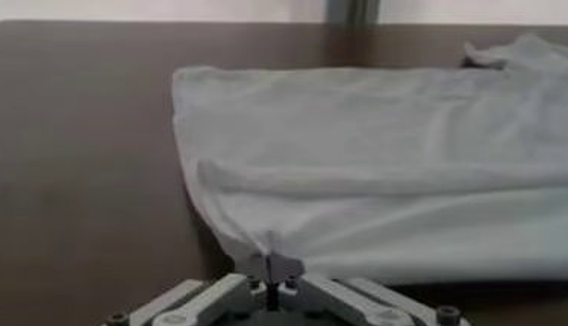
* **the point at column 226, row 184 range from camera:** 0.309 m
* **the point at column 120, row 112 range from camera:** 0.417 m
* **the point at column 73, row 50 range from camera:** 0.546 m
* **the point at column 143, row 134 range from camera:** 0.387 m
* **the point at column 56, row 149 range from camera:** 0.356 m
